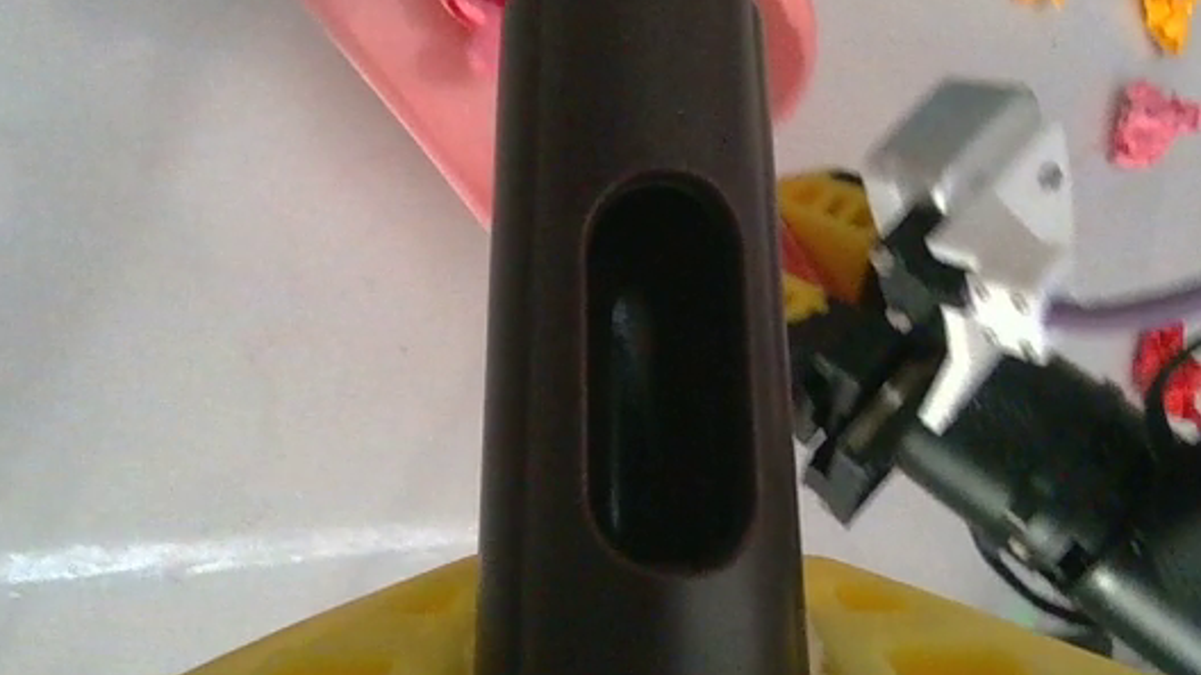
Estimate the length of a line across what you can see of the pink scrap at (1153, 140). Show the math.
Physical size ≈ 4.3 cm
Edge pixels: (1147, 166), (1165, 94)
Size in pixels = sqrt((1165 - 1147)^2 + (166 - 94)^2) = 74 px
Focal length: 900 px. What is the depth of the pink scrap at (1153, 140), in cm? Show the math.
Depth = focal length * physical size / size in pixels = 900 * 4.3 / 74 = 52.3 cm
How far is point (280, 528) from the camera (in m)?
0.30
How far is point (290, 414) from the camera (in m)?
0.30
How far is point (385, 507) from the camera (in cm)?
31.8
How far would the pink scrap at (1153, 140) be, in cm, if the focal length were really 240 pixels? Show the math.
Depth = focal length * physical size / size in pixels = 240 * 4.3 / 74 = 13.9 cm
